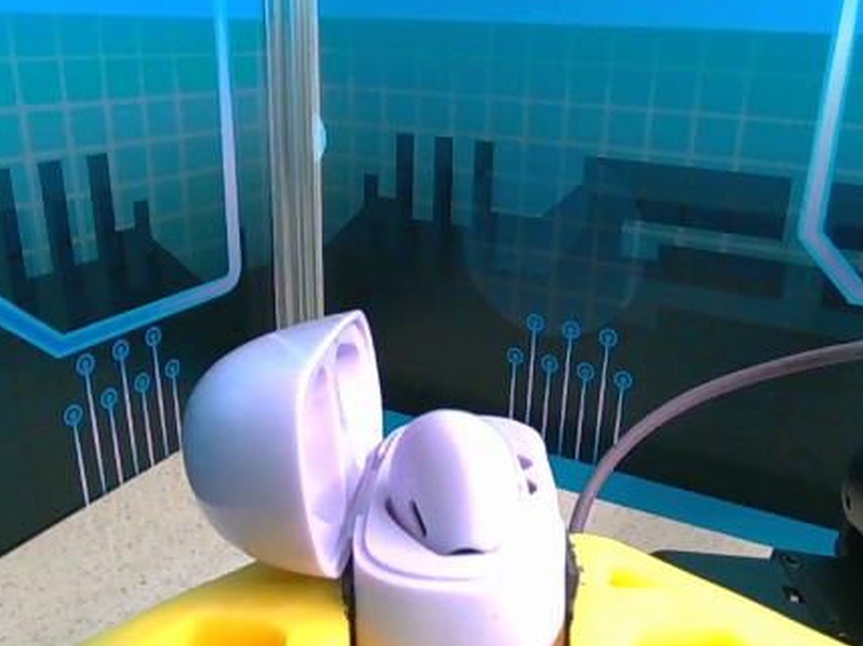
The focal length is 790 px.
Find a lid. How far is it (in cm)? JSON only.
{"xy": [284, 413], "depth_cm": 7.0}
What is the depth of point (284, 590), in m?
0.079
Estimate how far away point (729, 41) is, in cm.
61.8
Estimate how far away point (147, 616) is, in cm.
7.2
